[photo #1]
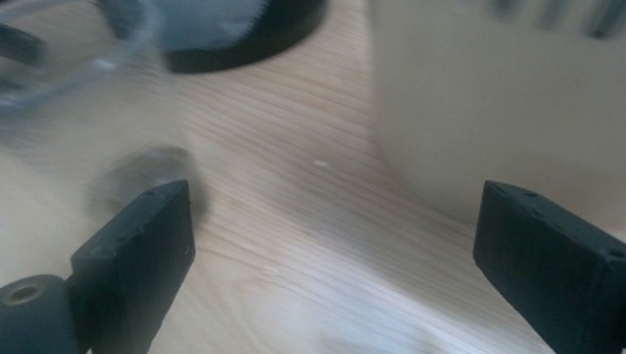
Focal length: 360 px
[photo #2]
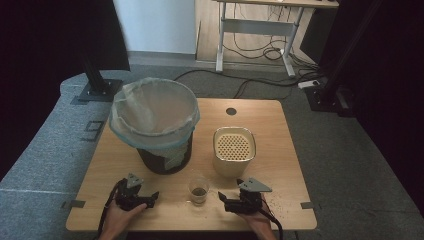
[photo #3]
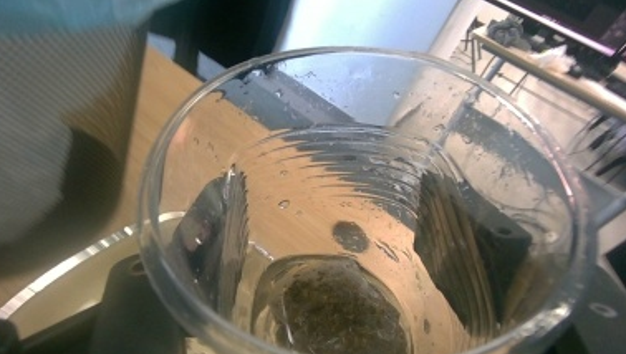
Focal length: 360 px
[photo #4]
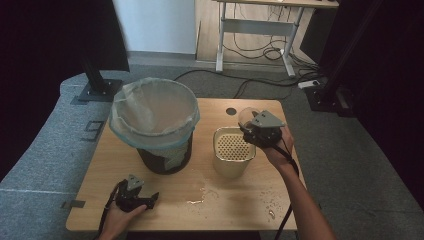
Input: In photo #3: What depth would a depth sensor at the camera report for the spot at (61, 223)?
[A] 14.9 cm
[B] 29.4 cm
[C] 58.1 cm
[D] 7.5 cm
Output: [B] 29.4 cm
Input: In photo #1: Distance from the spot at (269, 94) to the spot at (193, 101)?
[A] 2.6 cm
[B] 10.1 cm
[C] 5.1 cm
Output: [C] 5.1 cm
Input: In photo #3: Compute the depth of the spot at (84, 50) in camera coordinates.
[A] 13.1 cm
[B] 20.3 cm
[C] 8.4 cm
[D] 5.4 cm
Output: [B] 20.3 cm
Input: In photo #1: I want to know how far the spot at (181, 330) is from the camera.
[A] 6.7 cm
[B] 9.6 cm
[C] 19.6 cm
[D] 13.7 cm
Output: [D] 13.7 cm
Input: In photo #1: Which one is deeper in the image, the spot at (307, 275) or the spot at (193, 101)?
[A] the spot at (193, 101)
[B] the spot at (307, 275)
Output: [A] the spot at (193, 101)
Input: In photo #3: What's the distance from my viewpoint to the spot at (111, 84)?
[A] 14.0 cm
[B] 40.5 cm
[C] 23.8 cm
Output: [C] 23.8 cm
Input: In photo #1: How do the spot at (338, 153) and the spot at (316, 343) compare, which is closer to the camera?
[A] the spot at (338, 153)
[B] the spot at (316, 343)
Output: [B] the spot at (316, 343)
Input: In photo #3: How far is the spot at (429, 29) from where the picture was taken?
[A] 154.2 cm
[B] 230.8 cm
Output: [A] 154.2 cm
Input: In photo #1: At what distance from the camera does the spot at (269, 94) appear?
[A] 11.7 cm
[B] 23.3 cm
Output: [B] 23.3 cm
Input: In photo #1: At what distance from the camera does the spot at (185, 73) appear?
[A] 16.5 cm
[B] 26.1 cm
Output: [B] 26.1 cm
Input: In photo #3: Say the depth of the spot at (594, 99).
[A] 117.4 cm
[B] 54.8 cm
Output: [A] 117.4 cm
